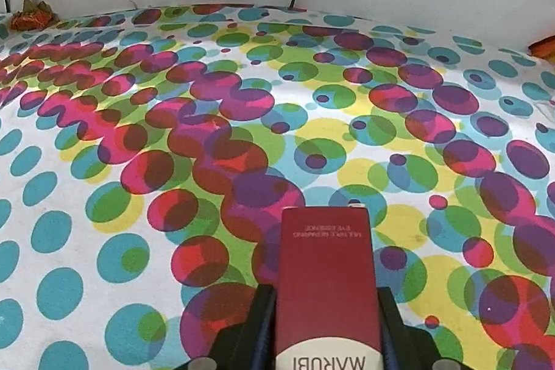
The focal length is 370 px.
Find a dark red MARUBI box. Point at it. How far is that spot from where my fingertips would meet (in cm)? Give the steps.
Where the fingertips would meet: pixel (323, 299), depth ≈ 12.9 cm
Dark red MARUBI box: pixel (328, 330), depth ≈ 9.5 cm
Ahead = object depth − fingertip depth = 9.5 − 12.9 = -3.4 cm
Right of the fingertips ≈ 0.1 cm
Down from the fingertips ≈ -0.1 cm
Distance = √(ahead² + right² + down²) = √((-3.4)² + 0.1² + (-0.1)²) = 3.4 cm
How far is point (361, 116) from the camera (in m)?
0.198
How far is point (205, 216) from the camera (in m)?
0.153
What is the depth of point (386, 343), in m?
0.089
